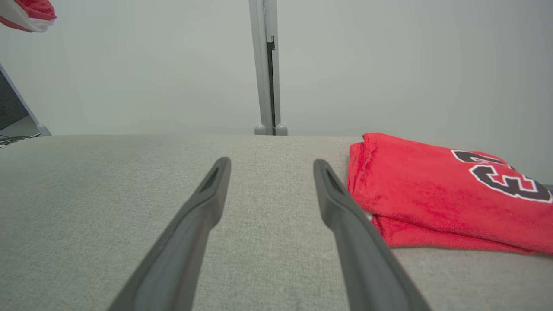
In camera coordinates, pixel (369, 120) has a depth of 628 millimeters.
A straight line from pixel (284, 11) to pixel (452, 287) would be 581 millimeters long.
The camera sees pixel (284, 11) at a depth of 504 millimeters.
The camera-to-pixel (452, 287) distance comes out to 164 millimeters.
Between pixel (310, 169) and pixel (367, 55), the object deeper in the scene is pixel (367, 55).
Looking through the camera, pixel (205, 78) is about 625 millimeters away.
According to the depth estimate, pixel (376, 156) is 270 millimeters from the camera.
